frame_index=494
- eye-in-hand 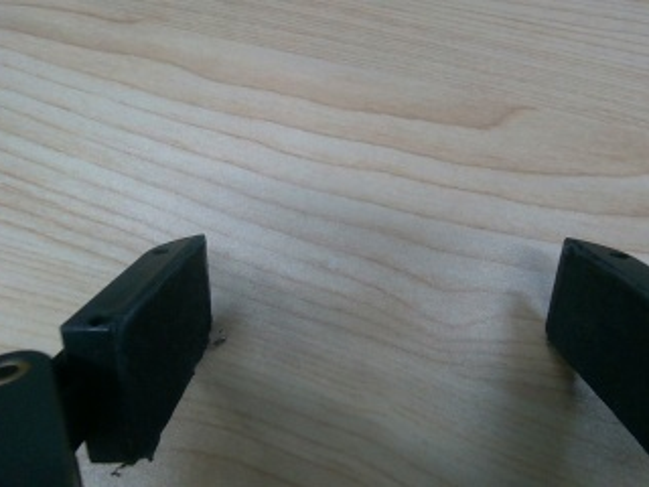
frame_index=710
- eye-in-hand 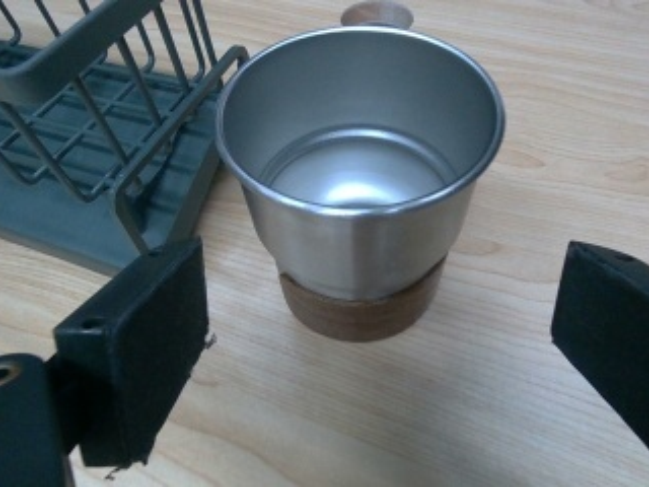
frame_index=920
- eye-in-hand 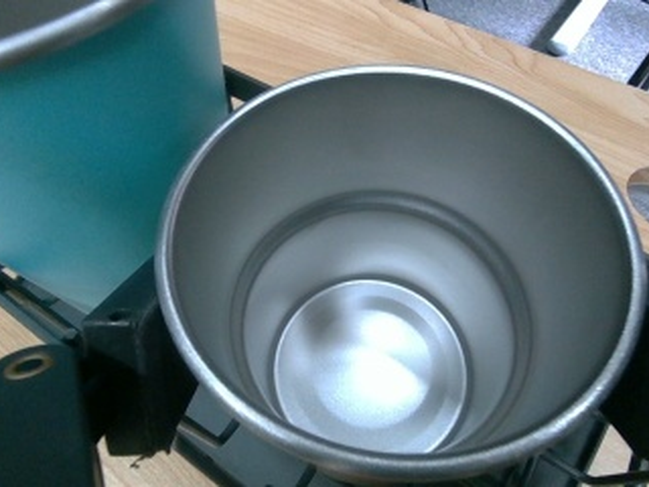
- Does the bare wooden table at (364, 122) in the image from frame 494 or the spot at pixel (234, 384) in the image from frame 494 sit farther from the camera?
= bare wooden table at (364, 122) in the image from frame 494
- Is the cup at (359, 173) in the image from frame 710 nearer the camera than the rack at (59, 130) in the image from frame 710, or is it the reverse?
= cup
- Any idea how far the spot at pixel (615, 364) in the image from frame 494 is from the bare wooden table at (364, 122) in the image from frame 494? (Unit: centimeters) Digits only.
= 9.0
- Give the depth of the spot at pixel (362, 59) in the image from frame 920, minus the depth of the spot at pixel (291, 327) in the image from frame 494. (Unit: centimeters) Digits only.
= 20.0
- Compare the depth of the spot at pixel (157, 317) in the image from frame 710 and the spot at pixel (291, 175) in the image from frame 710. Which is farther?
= spot at pixel (291, 175) in the image from frame 710
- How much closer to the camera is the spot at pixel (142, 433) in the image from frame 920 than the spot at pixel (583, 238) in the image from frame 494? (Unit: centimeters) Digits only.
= 4.1
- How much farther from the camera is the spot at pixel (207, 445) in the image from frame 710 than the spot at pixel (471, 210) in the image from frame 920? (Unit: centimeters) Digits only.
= 5.1
